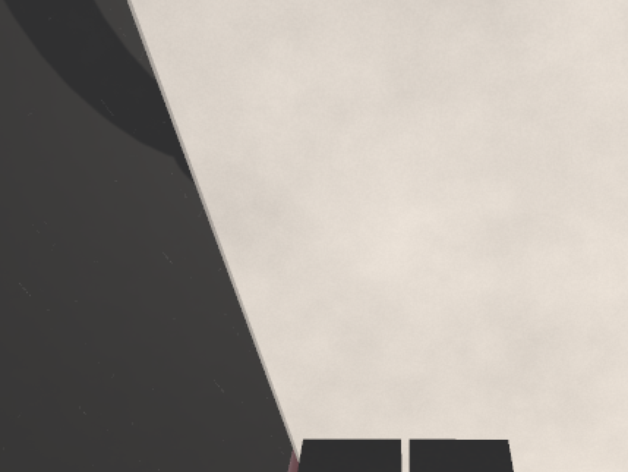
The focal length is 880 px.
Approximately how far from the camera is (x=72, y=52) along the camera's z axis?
122.6cm

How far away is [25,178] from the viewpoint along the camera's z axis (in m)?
1.311

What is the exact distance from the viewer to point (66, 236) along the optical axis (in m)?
1.342

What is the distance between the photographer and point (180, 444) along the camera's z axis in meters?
1.478

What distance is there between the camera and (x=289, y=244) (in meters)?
0.323

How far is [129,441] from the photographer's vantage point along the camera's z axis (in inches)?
58.54
